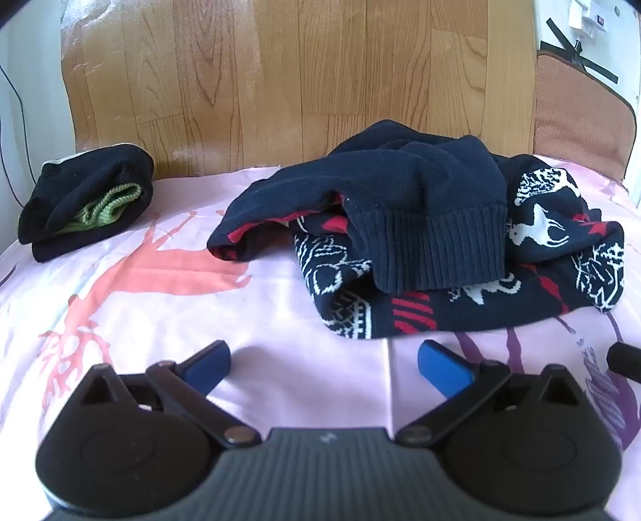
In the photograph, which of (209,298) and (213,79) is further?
(213,79)

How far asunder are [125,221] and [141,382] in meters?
0.245

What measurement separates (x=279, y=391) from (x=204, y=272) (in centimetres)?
11.2

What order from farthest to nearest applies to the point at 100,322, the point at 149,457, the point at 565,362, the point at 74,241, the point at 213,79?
the point at 213,79, the point at 74,241, the point at 100,322, the point at 565,362, the point at 149,457

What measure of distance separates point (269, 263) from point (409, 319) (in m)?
0.105

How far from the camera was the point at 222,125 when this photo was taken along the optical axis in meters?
0.369

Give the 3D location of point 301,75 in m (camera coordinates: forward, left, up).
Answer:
(0.329, 0.033, 0.267)

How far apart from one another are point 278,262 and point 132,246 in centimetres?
14.9

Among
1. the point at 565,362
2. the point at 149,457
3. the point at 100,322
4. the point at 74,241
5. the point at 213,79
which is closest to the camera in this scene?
the point at 149,457

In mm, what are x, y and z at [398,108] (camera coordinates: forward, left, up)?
(354, -98, 232)

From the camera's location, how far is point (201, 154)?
1.292 ft

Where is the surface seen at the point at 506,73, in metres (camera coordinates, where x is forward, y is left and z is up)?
(0.298, -0.259, 0.296)

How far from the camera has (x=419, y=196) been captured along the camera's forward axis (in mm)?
152

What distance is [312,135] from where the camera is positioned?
38.3cm

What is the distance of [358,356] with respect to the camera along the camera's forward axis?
150mm

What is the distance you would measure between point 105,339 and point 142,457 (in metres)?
0.151

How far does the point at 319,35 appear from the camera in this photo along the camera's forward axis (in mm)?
291

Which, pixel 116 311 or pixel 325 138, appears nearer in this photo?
pixel 116 311

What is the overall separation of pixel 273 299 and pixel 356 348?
6.1cm

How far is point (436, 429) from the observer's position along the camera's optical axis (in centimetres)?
6.1

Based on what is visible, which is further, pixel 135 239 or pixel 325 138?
pixel 325 138

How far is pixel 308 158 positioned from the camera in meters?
0.403

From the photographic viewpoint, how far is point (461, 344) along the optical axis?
0.154 m
